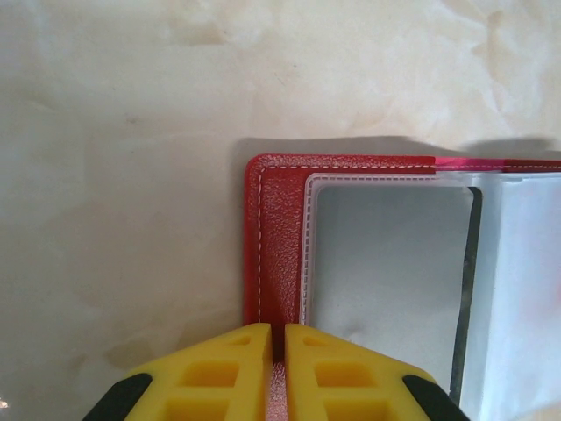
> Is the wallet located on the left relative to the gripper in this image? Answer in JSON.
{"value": false}
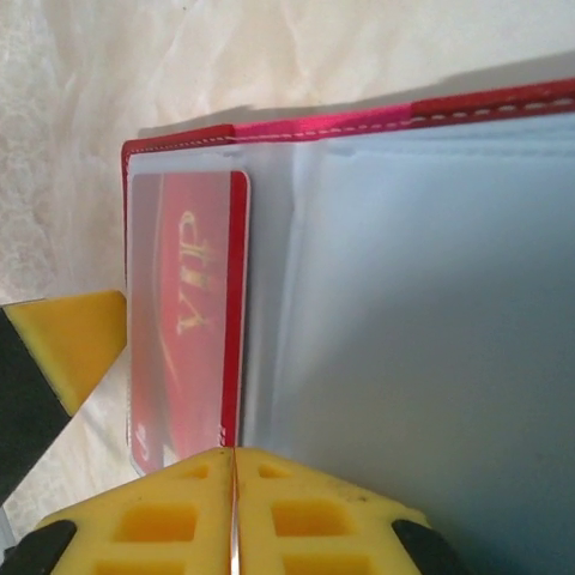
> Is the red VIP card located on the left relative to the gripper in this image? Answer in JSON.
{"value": true}
